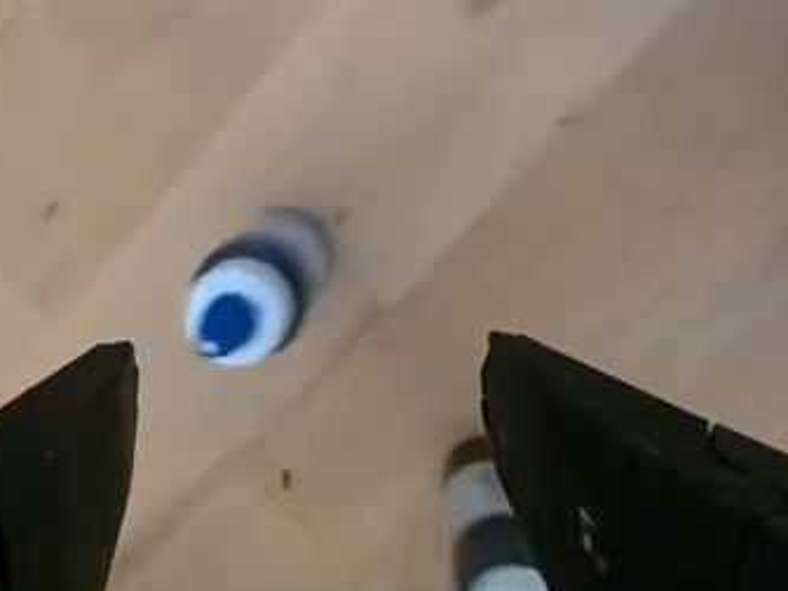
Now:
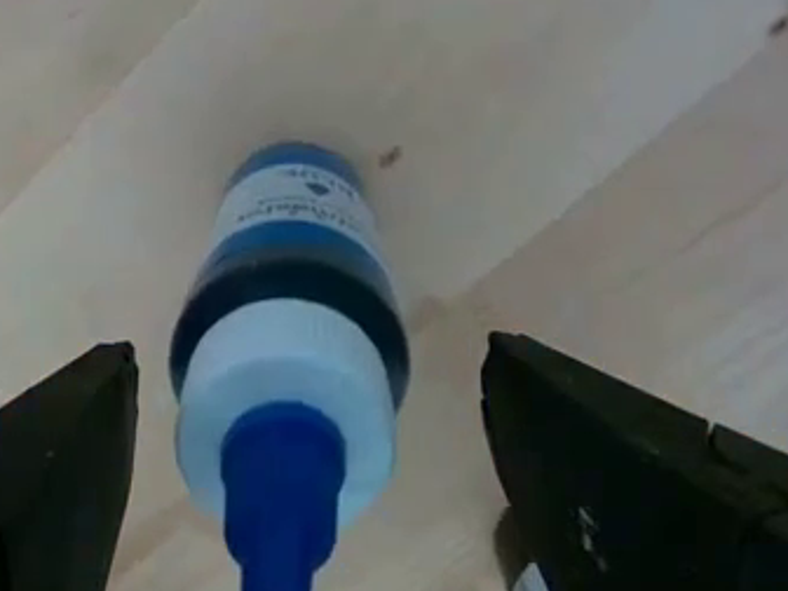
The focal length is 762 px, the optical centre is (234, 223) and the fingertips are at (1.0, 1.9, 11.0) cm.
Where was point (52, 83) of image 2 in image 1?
[142, 179]
